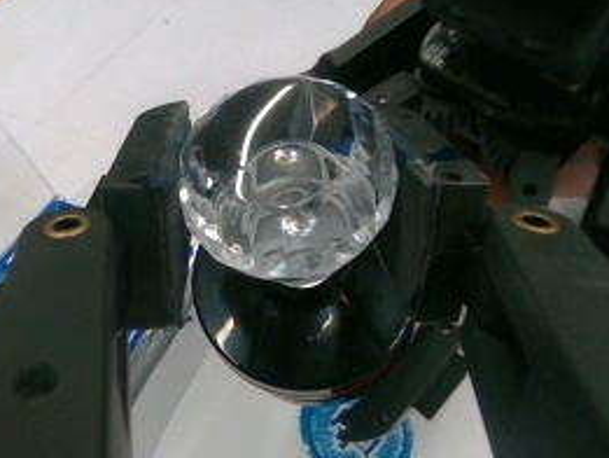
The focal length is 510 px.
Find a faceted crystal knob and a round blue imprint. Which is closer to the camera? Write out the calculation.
Faceted crystal knob: at (288, 171), depth ≈ 9.2 cm
Round blue imprint: at (320, 428), depth ≈ 20.4 cm
Depths: 9.2 < 20.4
Answer: faceted crystal knob
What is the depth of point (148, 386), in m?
0.218
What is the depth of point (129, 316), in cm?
8.7
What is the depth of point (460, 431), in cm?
20.5
